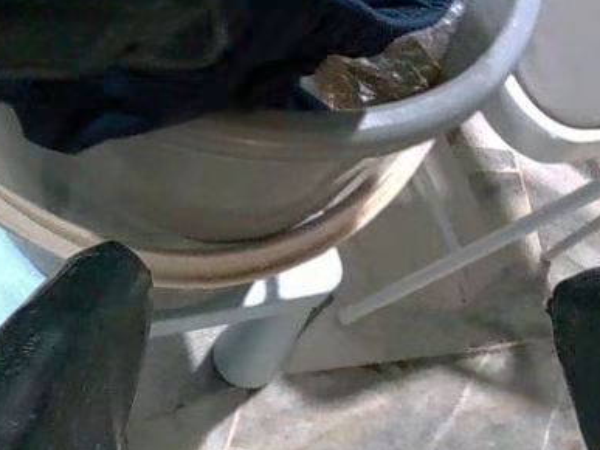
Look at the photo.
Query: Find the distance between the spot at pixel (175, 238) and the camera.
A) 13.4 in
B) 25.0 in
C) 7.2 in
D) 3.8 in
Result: A) 13.4 in
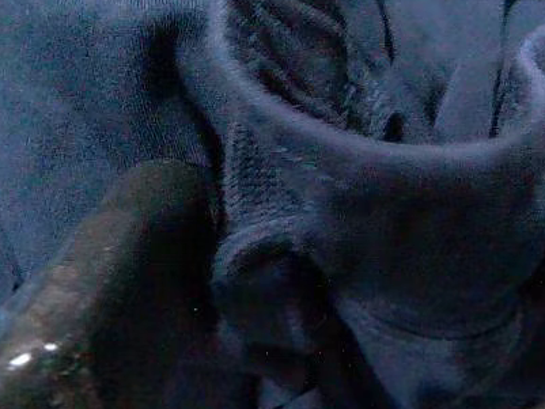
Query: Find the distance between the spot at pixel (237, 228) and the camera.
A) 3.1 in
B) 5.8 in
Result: A) 3.1 in
